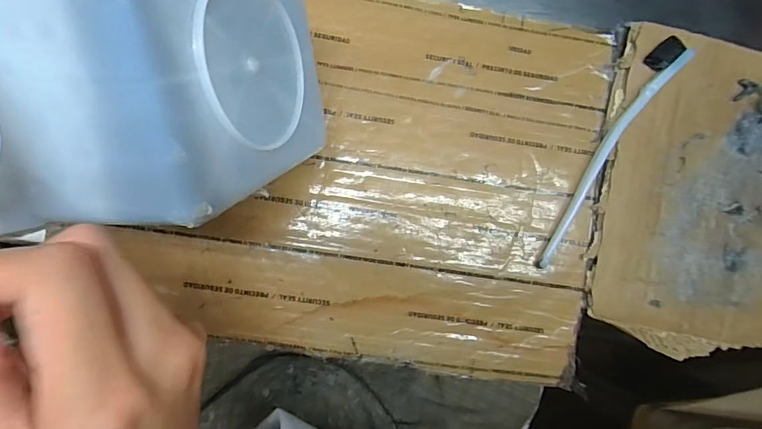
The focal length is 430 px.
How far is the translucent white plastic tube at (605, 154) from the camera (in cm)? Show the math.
Edges: (684, 47), (535, 261)
Physical size ≈ 16.9 cm
Size in pixels = √((684 − 535)² + (261 − 47)²) = 261 px
Depth = focal length × physical size ÷ size in pixels = 430 × 16.9 ÷ 261 = 27.8 cm
